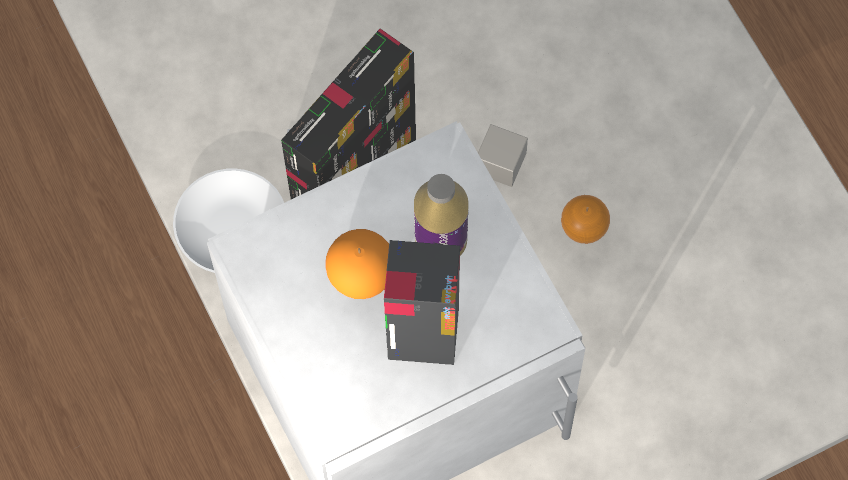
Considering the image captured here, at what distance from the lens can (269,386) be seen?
2659 millimetres

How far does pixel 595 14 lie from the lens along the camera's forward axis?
9.755 feet

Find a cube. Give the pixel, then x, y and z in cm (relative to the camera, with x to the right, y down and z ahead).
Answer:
(503, 154), at (10.2, -10.9, 284.3)

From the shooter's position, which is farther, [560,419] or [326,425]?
[560,419]

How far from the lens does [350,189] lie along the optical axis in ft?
8.487

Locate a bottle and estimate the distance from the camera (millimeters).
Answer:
(441,212), 2436 millimeters

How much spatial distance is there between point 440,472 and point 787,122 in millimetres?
670

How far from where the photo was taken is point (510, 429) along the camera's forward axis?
2.669 m

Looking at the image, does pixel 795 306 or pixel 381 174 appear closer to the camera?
pixel 381 174

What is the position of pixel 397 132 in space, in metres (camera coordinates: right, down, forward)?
(-0.033, -0.134, 2.773)

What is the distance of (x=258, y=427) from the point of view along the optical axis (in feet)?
12.064

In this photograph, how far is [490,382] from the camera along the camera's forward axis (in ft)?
8.201

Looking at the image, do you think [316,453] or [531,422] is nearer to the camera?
[316,453]

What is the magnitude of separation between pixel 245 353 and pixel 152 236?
1059 millimetres

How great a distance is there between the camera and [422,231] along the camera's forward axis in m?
2.481

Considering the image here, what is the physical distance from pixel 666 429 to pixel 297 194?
1.779 ft

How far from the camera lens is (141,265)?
3.784 metres

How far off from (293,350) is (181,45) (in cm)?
61.4

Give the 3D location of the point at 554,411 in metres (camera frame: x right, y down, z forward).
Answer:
(0.158, 0.208, 2.695)
